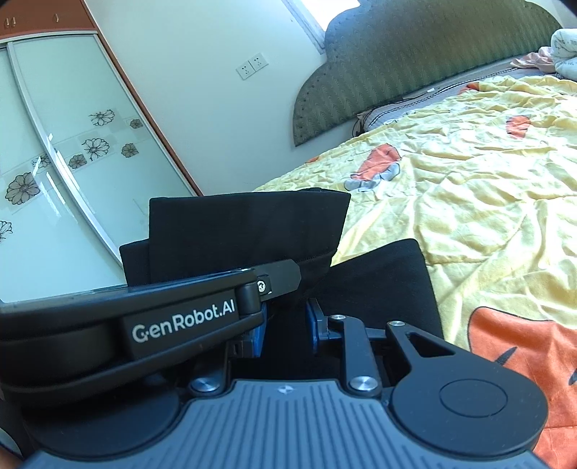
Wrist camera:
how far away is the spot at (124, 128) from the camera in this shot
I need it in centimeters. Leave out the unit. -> 135.1
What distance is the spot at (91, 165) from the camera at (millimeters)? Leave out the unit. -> 1098
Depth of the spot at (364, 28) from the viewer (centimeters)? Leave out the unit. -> 96.8
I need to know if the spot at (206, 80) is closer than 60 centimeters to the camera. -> no
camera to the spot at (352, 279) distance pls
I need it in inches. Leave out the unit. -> 8.6
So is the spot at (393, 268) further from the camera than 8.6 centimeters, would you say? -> yes
